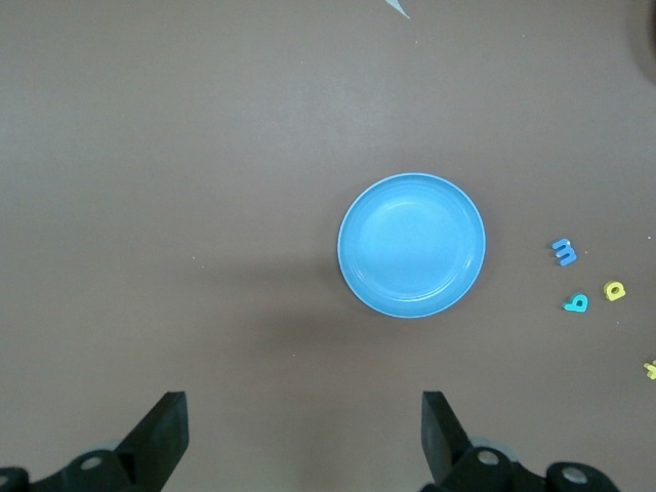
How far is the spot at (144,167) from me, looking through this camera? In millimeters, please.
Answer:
about 536 millimeters
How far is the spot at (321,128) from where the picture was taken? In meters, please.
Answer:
about 0.527 meters
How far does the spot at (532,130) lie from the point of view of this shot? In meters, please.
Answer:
about 0.527 meters
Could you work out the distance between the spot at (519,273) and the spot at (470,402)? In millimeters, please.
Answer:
about 206 millimeters
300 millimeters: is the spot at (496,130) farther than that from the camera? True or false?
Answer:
true
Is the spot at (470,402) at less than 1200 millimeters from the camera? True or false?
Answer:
true
